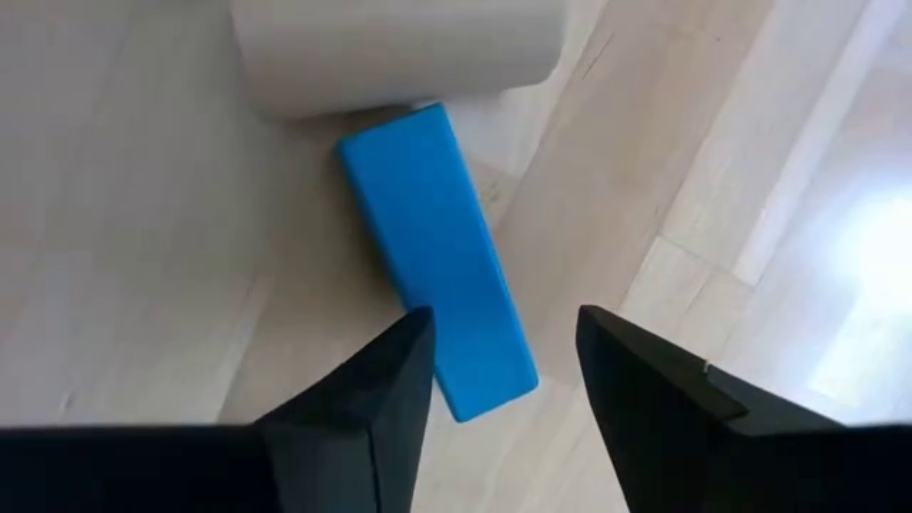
Is the blue bar at [433, 257] positioned to the left or right of the gripper in this frame? Tell me briefly. -> Easy: left.
Q: how far are the fingertips from the plain wooden cylinder at [399, 52]? Tell me briefly. -> My estimate: 65 mm.
